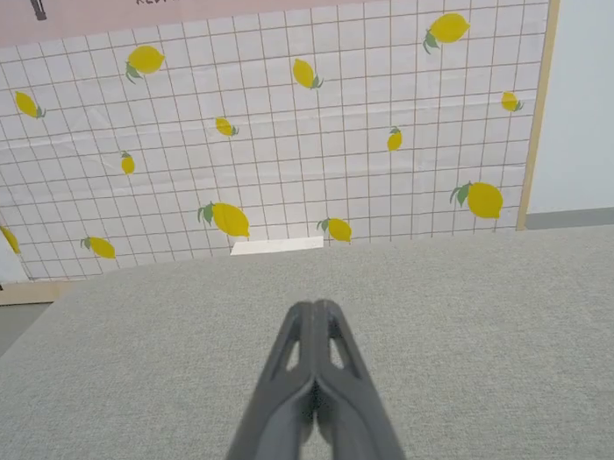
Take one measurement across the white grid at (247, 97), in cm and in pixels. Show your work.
True span ≈ 46.3 cm
Edges: (238, 16), (263, 238)
Apparent span = sqrt((263 - 238)^2 + (238 - 16)^2) = 223 px
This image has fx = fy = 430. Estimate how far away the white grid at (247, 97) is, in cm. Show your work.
Depth = focal length * true span / apparent span = 430 * 46.3 / 223 = 89.3 cm
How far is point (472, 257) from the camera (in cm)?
44.4
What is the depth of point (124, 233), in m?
1.06
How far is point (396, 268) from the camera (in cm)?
44.0
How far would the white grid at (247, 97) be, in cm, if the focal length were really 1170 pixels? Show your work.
Depth = focal length * true span / apparent span = 1170 * 46.3 / 223 = 242.9 cm
